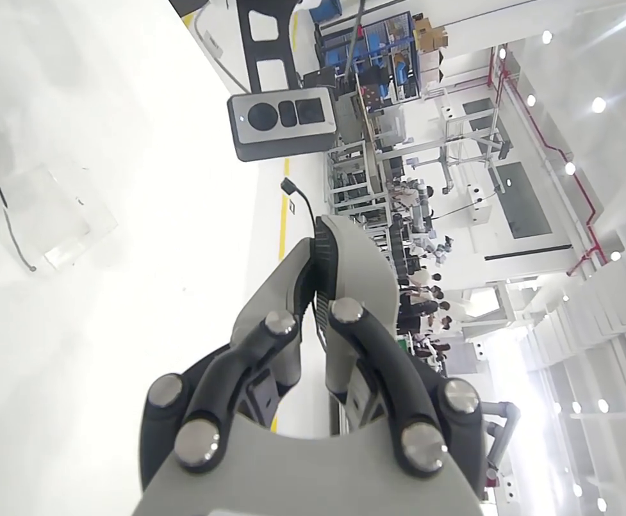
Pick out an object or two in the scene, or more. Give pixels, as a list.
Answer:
- zip tie (290, 187)

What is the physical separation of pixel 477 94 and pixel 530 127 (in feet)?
4.24

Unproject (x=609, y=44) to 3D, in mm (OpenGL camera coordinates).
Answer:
(4248, 3011, -3869)

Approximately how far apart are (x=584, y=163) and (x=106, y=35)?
6.77 meters

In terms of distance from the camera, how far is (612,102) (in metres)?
4.13

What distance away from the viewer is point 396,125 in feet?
15.64

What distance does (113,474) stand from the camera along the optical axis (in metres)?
0.35

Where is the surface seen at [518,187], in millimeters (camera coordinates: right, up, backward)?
(4228, 1463, -6196)

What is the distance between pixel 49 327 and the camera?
0.30 metres

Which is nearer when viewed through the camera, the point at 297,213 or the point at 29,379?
the point at 29,379

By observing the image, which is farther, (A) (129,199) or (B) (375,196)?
(B) (375,196)

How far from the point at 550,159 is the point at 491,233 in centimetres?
173.9

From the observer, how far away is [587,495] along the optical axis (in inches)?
202.79

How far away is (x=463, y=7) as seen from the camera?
4145 millimetres

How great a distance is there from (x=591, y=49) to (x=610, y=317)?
403.9 cm

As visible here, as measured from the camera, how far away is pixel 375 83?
4.50 meters

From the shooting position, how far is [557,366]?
5.81m

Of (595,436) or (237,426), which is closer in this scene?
(237,426)
